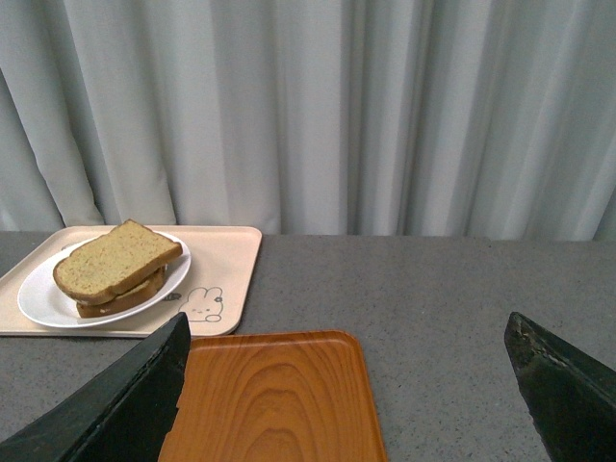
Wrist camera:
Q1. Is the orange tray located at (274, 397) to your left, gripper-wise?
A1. Yes.

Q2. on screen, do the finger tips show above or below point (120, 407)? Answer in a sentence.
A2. In the image, the finger tips are above point (120, 407).

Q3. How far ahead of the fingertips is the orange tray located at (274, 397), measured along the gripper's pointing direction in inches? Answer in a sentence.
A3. Along the tool axis, the orange tray located at (274, 397) sits beyond the tool tip by 7.4 inches.

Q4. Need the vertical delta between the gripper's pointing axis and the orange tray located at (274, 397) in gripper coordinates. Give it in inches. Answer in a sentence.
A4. In gripper coordinates, the vertical delta from the gripper's pointing axis to the orange tray located at (274, 397) is 11.1 inches down.

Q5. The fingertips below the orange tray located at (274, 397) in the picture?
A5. No.

